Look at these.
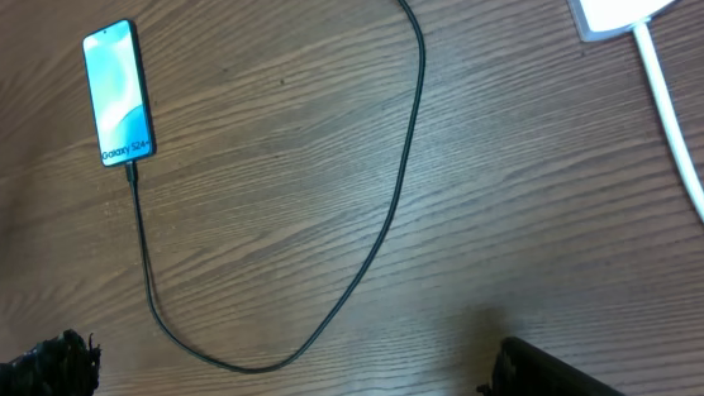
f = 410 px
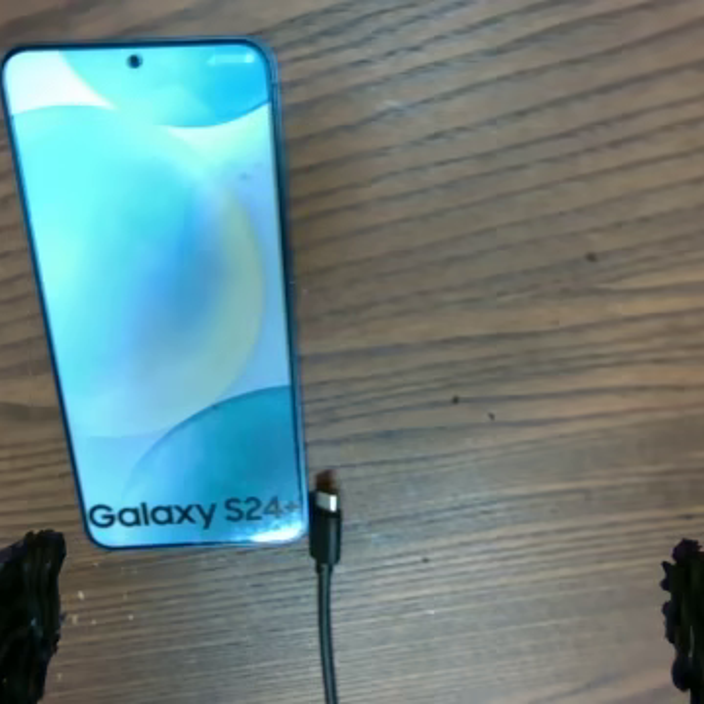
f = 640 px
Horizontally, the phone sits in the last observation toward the left.
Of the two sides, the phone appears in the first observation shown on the left.
